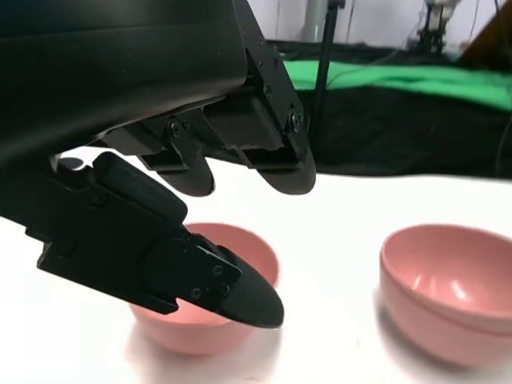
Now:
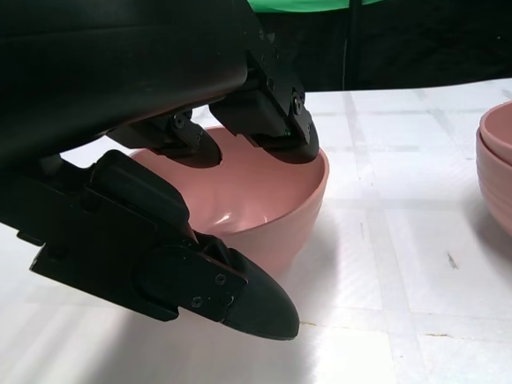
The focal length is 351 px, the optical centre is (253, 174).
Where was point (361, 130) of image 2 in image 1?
[311, 216]
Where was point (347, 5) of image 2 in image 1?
[313, 87]
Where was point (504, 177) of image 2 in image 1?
[391, 292]
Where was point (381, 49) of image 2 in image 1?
[339, 127]
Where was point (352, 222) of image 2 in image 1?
[294, 303]
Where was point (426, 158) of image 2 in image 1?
[356, 249]
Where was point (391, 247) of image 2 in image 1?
[319, 327]
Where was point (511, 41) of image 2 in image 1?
[442, 134]
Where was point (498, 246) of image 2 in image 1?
[391, 332]
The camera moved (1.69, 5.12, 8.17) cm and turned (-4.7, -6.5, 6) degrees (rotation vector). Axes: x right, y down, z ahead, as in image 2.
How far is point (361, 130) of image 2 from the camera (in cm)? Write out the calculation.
Match in image 1: (311, 216)
Lens distortion: small
Corrected for the turn = (311, 216) rotated by (4.7, 6.5, -6) degrees = (355, 179)
Shift in y = 179 − 130 = 49 px
Pixels from centre = 179 − 174 = 5 px
Depth = (focal length × move down − pixels from centre × move ahead) ÷ shift = (351 × 5.12 − 5 × 8.17) ÷ 49 = (1797.12 − 40.85) ÷ 49 = 1756.27 ÷ 49 = 35.8 cm
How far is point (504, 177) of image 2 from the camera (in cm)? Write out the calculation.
Match in image 1: (391, 292)
Lens distortion: small
Corrected for the turn = (391, 292) rotated by (4.7, 6.5, -6) degrees = (446, 249)
Shift in y = 249 − 177 = 72 px
Pixels from centre = 249 − 174 = 75 px
Depth = (focal length × move down − pixels from centre × move ahead) ÷ shift = (351 × 5.12 − 75 × 8.17) ÷ 72 = (1797.12 − 612.75) ÷ 72 = 1184.37 ÷ 72 = 16.4 cm
